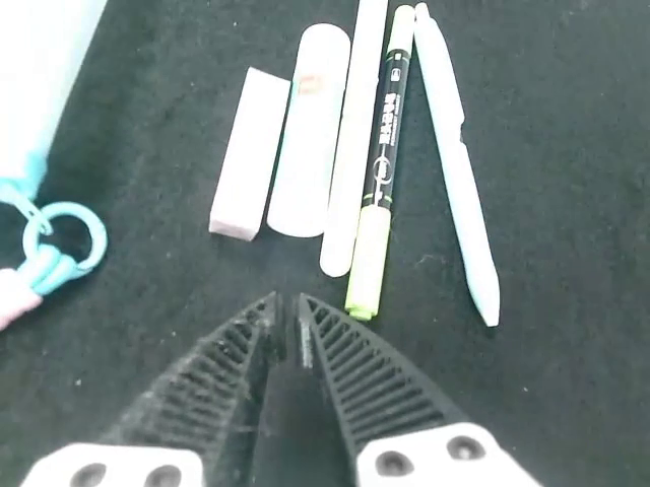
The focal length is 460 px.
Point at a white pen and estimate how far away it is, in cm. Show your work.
Location: (443, 96)
Endpoints: (441, 168), (469, 162)
Size in pixels = √((469 − 441)² + (168 − 162)²) = 29 px
Physical size ≈ 1.2 cm
Distance = focal length × physical size / size in pixels = 460 × 1.2 / 29 = 19.0 cm
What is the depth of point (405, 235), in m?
0.181
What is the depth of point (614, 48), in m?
0.245
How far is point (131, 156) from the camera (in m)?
0.159
